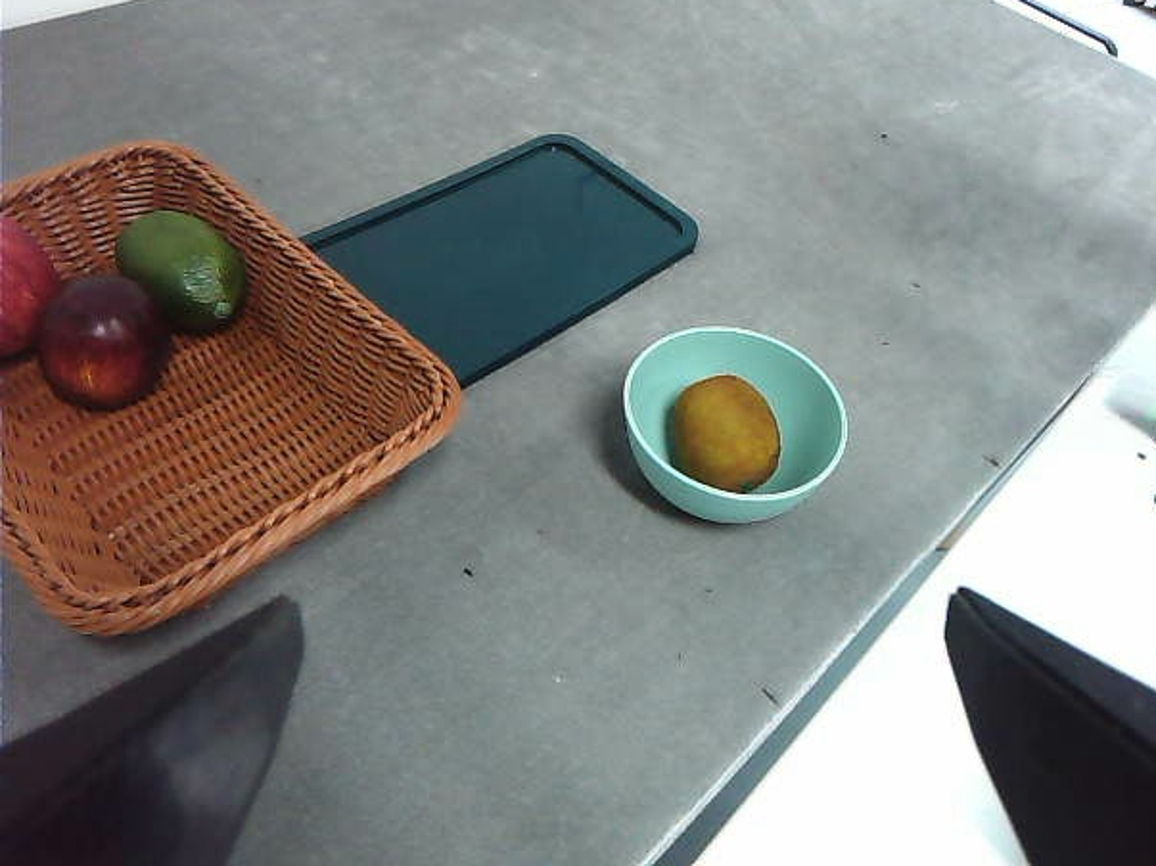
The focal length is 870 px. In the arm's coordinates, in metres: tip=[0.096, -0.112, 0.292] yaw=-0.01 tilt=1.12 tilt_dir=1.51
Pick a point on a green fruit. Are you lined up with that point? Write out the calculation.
Green fruit: at (173, 251)
Going straight down, the gripper lands: below the image
Error right in the image ~ -0.224 m
Error up in the image ~ 0.321 m
Image right, in the arm's axes = (cos(yaw), sin(yaw)) = (cos(-0.01), sin(-0.01)) = (1.000, -0.010)
Image up, in the arm's axes = (-sin(yaw), cos(yaw)) = (0.010, 1.000)
Move = error right * image right + error up * image up = -0.224 * (1.000, -0.010) + 0.321 * (0.010, 1.000) = (-0.221, 0.323) m
Goal = tip + move = (0.096, -0.112) + (-0.221, 0.323) = (-0.125, 0.211) m
Distance to move = sqrt((-0.221)**2 + 0.323**2) = 0.391 m
Lined up (within 0.02 m)? 0.391 >= 0.02, so no
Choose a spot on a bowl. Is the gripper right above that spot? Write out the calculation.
Bowl: at (802, 397)
Going straight down, the gripper lands: below the image
Error right in the image ~ 0.124 m
Error up in the image ~ 0.285 m
Image right, in the arm's axes = (cos(yaw), sin(yaw)) = (cos(-0.01), sin(-0.01)) = (1.000, -0.010)
Image up, in the arm's axes = (-sin(yaw), cos(yaw)) = (0.010, 1.000)
Move = error right * image right + error up * image up = 0.124 * (1.000, -0.010) + 0.285 * (0.010, 1.000) = (0.127, 0.284) m
Goal = tip + move = (0.096, -0.112) + (0.127, 0.284) = (0.223, 0.172) m
Distance to move = sqrt(0.127**2 + 0.284**2) = 0.311 m
Lined up (within 0.02 m)? 0.311 >= 0.02, so no
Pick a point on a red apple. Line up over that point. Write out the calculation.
Red apple: at (104, 338)
Going straight down, the gripper lands: below the image
Error right in the image ~ -0.236 m
Error up in the image ~ 0.256 m
Image right, in the arm's axes = (cos(yaw), sin(yaw)) = (cos(-0.01), sin(-0.01)) = (1.000, -0.010)
Image up, in the arm's axes = (-sin(yaw), cos(yaw)) = (0.010, 1.000)
Move = error right * image right + error up * image up = -0.236 * (1.000, -0.010) + 0.256 * (0.010, 1.000) = (-0.233, 0.258) m
Goal = tip + move = (0.096, -0.112) + (-0.233, 0.258) = (-0.137, 0.146) m
Distance to move = sqrt((-0.233)**2 + 0.258**2) = 0.348 m
Lined up already (within 0.02 m)? 0.348 >= 0.02, so no
